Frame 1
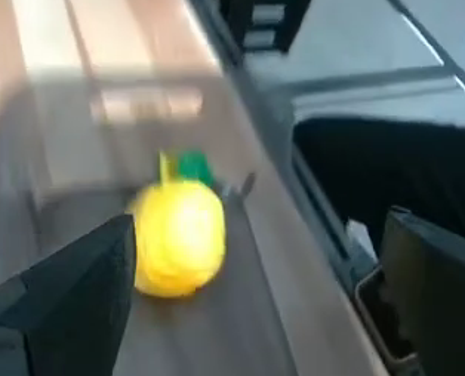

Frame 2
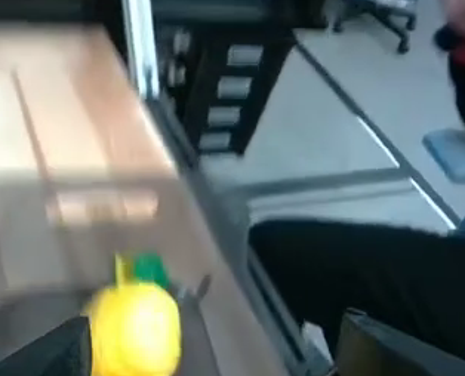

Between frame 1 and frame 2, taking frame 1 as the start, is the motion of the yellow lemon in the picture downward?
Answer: Yes.
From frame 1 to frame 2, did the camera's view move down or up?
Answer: Up.
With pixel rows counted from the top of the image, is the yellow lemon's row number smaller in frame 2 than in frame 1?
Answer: No.
